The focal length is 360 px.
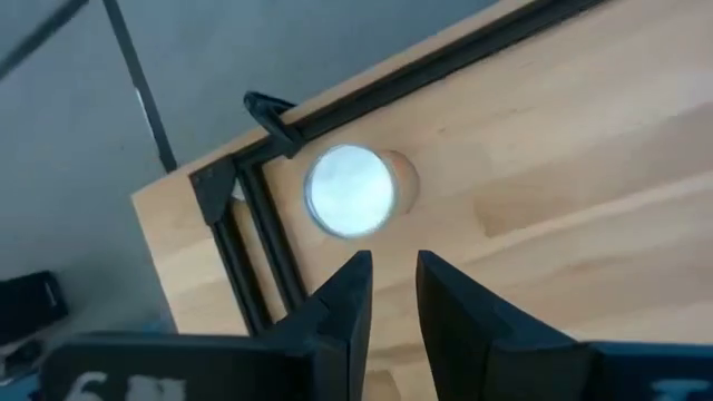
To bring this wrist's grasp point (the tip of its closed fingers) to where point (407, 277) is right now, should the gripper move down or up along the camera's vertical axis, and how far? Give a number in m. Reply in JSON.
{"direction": "down", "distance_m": 0.051}

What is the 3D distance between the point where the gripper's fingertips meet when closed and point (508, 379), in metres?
0.058

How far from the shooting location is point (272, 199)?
0.381m

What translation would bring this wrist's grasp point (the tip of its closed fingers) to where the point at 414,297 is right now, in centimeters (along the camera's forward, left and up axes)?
(23.4, -4.3, -7.0)

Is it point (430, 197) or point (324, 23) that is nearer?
point (430, 197)

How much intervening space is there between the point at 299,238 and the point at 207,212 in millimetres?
104

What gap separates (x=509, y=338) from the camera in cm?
5.9

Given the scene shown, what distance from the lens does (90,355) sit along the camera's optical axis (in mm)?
36

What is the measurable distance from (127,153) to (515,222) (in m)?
1.783

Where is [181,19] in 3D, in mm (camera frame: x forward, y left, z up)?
(1444, 723, 749)

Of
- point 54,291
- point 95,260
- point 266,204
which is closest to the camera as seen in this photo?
point 266,204

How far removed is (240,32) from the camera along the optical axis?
4.466 feet

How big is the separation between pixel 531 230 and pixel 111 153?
6.169 ft

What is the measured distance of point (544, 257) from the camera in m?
0.302

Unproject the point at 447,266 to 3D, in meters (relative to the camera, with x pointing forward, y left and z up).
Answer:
(0.093, -0.023, -0.016)

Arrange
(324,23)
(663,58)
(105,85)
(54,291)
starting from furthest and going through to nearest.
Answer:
(54,291) → (105,85) → (324,23) → (663,58)

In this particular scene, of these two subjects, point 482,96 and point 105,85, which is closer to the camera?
point 482,96

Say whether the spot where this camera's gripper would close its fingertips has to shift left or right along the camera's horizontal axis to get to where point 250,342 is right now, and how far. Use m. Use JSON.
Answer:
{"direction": "left", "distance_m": 0.021}

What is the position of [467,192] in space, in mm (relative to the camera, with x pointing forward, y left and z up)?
(318, -95, 11)

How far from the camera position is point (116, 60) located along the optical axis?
5.194 feet

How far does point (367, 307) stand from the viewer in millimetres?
79

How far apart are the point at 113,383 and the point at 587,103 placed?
1.092 feet

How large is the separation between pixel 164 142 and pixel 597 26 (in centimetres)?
163.2

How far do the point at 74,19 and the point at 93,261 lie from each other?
1137 mm

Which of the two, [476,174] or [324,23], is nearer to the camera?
[476,174]

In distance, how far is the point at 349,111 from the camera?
0.336m

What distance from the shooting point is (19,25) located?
1759mm
